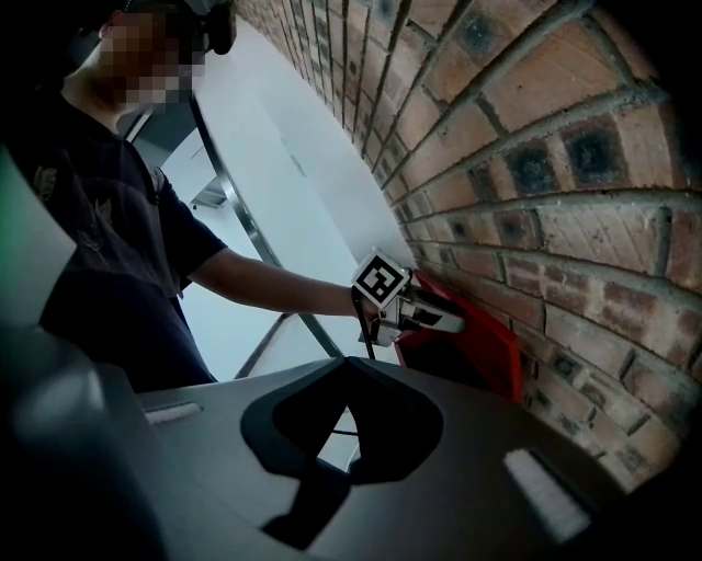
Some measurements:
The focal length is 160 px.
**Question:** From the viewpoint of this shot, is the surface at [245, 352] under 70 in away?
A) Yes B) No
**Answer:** B

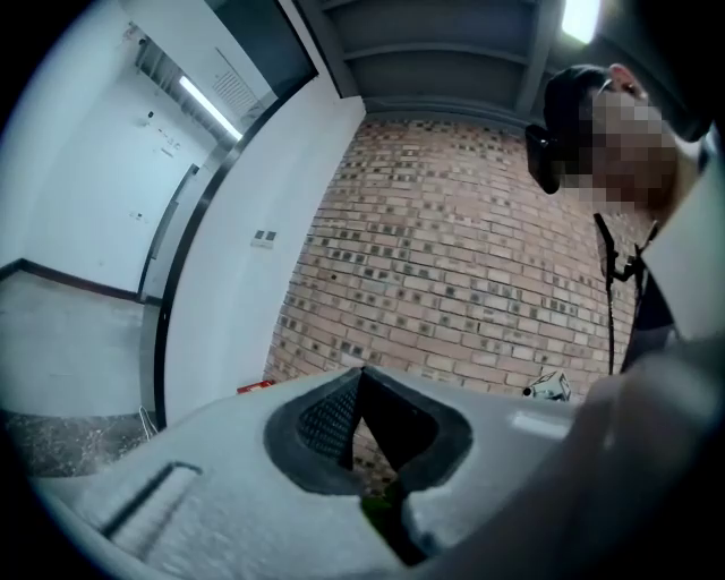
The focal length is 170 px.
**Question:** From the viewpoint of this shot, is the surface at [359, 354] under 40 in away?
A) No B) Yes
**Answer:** B

